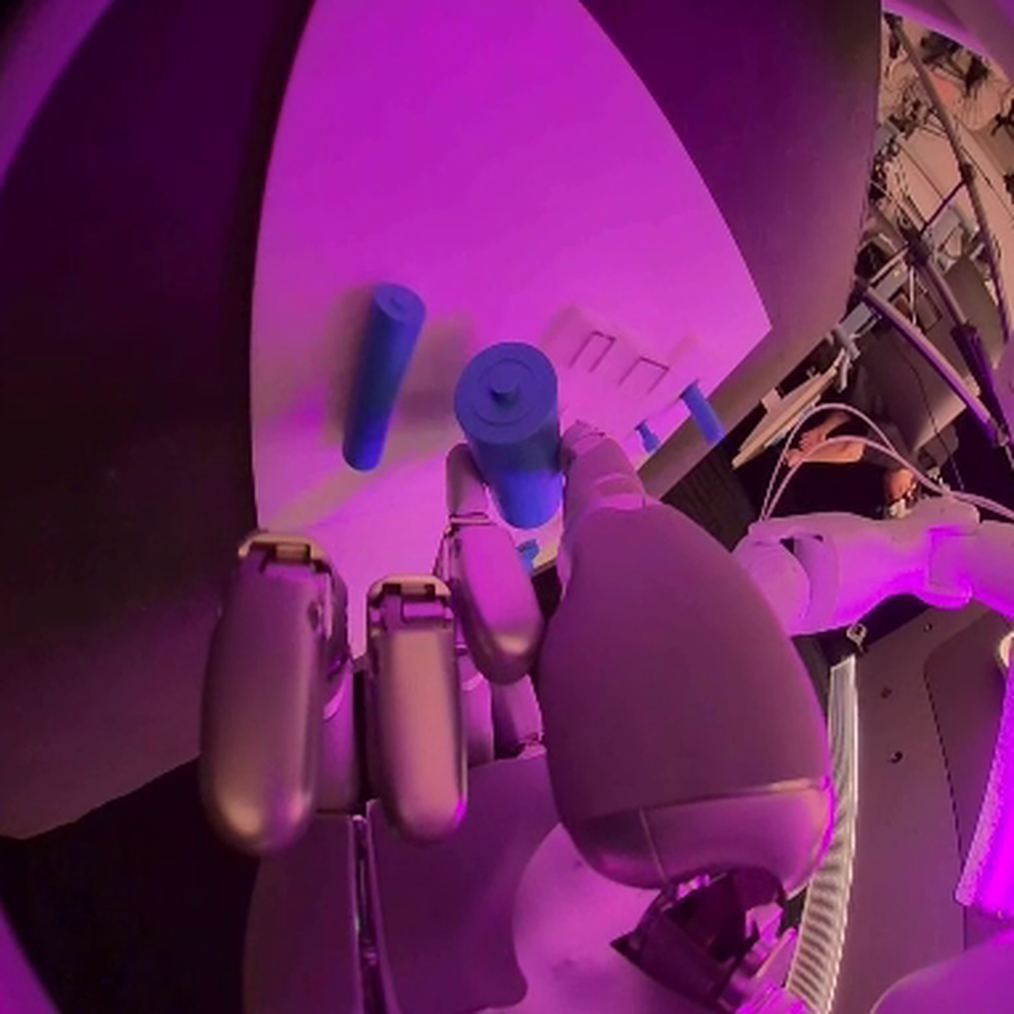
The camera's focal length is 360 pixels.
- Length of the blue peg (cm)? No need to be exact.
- about 5 cm
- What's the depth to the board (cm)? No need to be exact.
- about 7 cm
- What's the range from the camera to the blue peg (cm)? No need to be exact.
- about 8 cm
